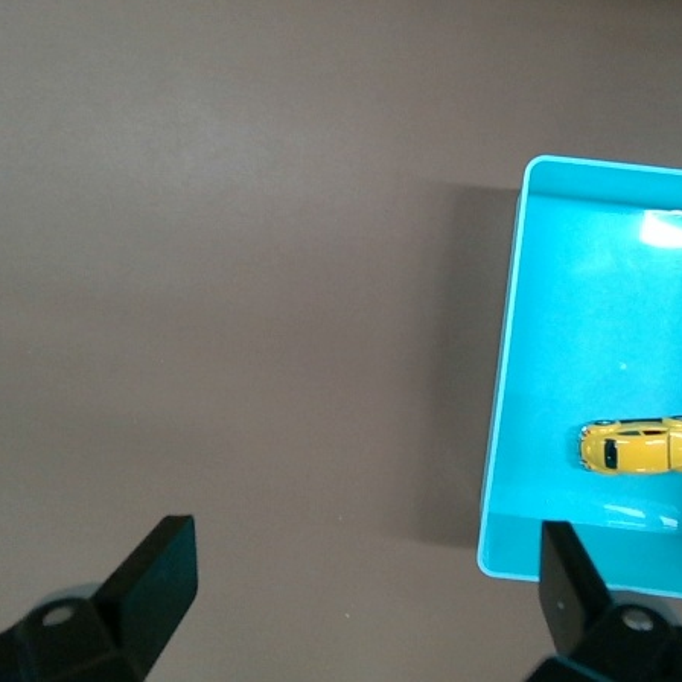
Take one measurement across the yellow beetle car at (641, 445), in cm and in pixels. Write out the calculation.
True size ≈ 4.5 cm
Endpoints: (641, 420), (641, 474)
Apparent size = 474 - 420 = 54 px
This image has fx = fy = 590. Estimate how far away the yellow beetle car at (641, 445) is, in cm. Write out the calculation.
Distance from the camera = focal length * true size / apparent size = 590 * 4.5 / 54 = 49.2 cm
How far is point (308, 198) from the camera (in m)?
0.521
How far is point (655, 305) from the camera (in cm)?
51.7
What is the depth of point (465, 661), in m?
0.551
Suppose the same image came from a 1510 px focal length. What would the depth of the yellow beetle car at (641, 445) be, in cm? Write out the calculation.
Distance from the camera = focal length * true size / apparent size = 1510 * 4.5 / 54 = 125.8 cm
